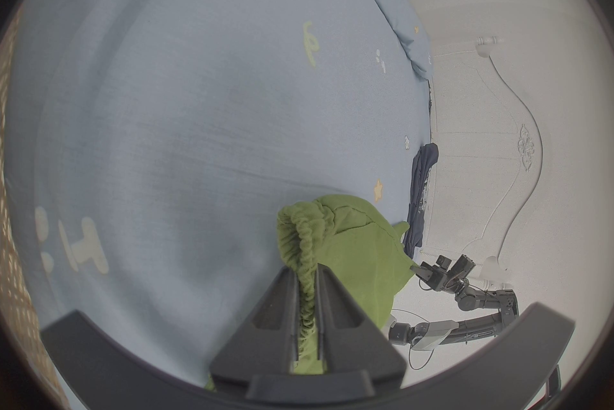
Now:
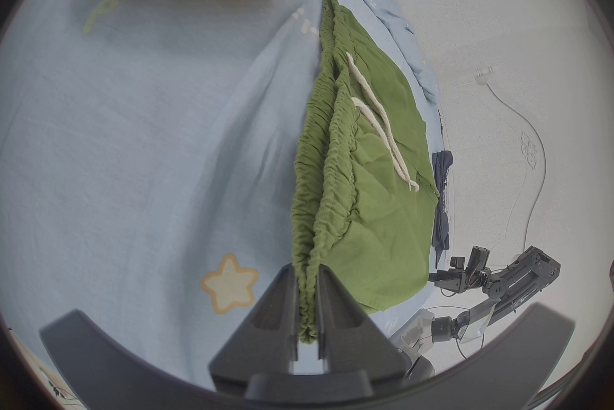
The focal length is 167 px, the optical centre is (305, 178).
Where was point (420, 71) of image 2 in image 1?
[410, 42]
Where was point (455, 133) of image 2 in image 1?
[445, 111]
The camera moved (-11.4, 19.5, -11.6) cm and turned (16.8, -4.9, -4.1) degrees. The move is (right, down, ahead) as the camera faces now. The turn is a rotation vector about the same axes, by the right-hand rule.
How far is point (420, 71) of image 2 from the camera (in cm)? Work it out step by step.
Same point in image 1: (410, 42)
Lens distortion: too large to triangulate
Estimated depth ≈ 58.1 cm
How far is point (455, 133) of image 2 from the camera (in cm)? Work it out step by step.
Same point in image 1: (445, 111)
Lens distortion: too large to triangulate
Estimated depth ≈ 84.8 cm
